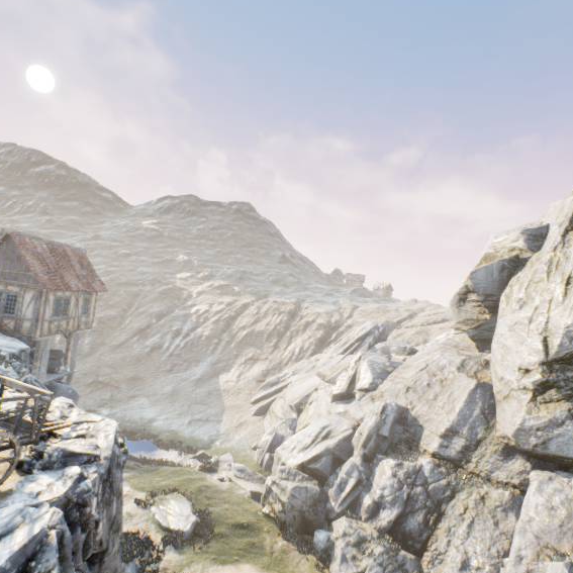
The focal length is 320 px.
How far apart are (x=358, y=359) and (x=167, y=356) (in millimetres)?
26488

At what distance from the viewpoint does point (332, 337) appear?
48.9 metres

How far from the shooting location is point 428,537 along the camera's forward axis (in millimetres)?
15322

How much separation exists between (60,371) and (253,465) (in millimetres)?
16050

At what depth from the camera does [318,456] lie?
69.3ft

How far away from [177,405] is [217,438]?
766 cm

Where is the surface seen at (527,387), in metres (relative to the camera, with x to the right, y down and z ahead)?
(11.07, 4.72, 14.96)

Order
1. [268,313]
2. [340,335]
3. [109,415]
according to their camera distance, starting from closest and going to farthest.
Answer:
1. [109,415]
2. [340,335]
3. [268,313]

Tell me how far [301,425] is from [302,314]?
3039cm

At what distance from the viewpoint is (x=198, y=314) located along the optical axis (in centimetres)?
5431

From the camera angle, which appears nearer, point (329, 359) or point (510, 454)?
point (510, 454)

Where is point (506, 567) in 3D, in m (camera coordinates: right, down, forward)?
(8.71, 11.17, 12.57)

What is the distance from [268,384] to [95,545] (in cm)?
3293

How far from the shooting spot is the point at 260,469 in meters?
24.8

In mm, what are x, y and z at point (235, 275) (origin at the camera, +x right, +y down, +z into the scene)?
(-12059, -2353, 76426)

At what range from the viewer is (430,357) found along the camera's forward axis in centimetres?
2518

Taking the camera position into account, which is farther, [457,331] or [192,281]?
[192,281]

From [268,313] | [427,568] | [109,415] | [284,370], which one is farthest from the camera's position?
[268,313]

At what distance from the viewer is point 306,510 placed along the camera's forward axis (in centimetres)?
1776

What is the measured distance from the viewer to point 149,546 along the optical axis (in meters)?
13.8

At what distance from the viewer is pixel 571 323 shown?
543 inches

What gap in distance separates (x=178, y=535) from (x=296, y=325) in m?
38.2

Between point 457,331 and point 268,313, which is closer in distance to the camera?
point 457,331
